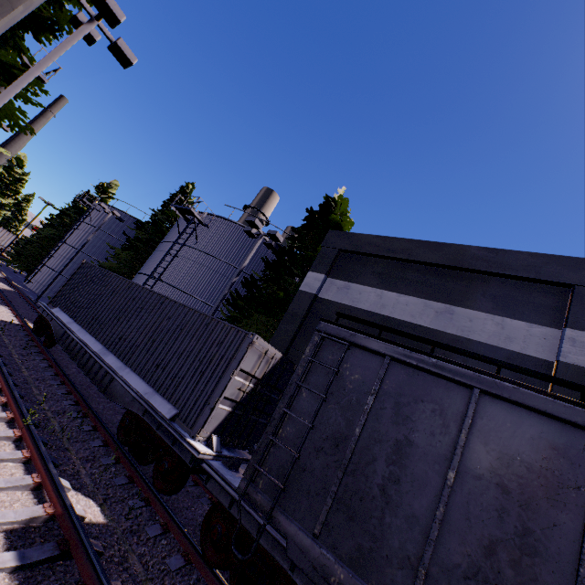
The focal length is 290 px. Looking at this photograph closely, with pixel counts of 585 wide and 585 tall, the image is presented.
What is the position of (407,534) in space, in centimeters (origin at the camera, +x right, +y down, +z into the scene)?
(150, 317, 384)

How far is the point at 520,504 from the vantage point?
3529 mm

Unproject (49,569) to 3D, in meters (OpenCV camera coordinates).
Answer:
(-3.11, 3.56, 3.75)

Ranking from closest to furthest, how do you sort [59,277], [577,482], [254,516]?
[577,482] < [254,516] < [59,277]

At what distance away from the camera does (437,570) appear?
355cm

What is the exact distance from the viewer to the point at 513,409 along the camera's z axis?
4.02 m

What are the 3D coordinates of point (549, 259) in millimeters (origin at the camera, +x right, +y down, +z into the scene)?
(8192, -1062, 9312)

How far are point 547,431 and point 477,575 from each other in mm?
1905

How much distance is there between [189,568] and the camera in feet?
16.5

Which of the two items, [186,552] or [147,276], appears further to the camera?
[147,276]

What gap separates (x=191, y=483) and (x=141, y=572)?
347 centimetres

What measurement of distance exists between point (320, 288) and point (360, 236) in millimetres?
3029

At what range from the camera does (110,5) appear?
25.5 feet

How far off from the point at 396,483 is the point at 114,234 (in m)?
36.7

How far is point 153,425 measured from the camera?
7039mm

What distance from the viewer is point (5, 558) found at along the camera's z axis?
139 inches

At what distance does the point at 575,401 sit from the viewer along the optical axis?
3730 mm

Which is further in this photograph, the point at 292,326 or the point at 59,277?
the point at 59,277

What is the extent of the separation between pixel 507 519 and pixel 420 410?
1476mm

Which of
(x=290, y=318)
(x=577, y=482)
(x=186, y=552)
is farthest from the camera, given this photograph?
(x=290, y=318)

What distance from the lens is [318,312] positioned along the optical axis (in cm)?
1247

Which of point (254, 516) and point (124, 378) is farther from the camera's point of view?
point (124, 378)

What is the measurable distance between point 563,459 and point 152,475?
8.16 m
